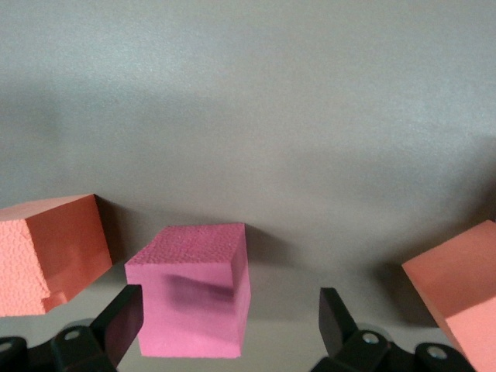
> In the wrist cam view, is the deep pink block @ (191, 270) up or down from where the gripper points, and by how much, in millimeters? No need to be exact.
19 mm up
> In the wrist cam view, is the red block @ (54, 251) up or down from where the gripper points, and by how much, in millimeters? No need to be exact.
24 mm up
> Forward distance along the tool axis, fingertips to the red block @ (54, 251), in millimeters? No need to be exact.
about 16 mm
